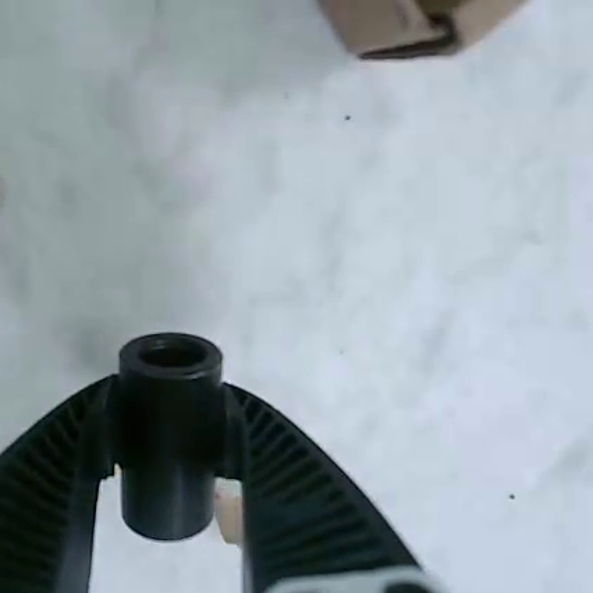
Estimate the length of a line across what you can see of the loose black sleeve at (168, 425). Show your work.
Physical size: about 4.3 cm
Endpoints: (164, 333), (174, 540)
Apparent size = sqrt((174 - 164)^2 + (540 - 333)^2) = 207 px
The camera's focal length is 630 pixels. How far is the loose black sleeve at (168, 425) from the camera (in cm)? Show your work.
Depth = focal length * physical size / apparent size = 630 * 4.3 / 207 = 13.1 cm
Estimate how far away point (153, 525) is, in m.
0.129
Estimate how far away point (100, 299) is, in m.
0.149
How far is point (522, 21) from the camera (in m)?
0.141
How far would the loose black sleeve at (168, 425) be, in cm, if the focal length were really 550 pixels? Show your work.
Depth = focal length * physical size / apparent size = 550 * 4.3 / 207 = 11.4 cm
